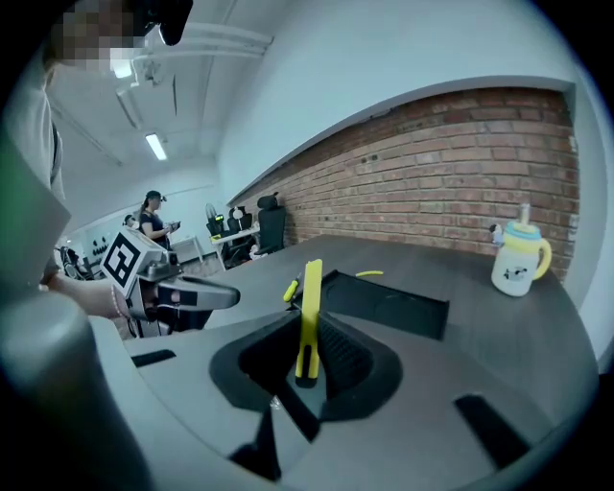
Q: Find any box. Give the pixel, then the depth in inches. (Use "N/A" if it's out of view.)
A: (393, 302), 8 inches
